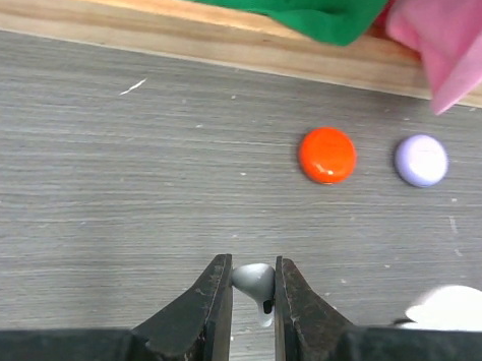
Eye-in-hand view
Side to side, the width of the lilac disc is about 0.048 m.
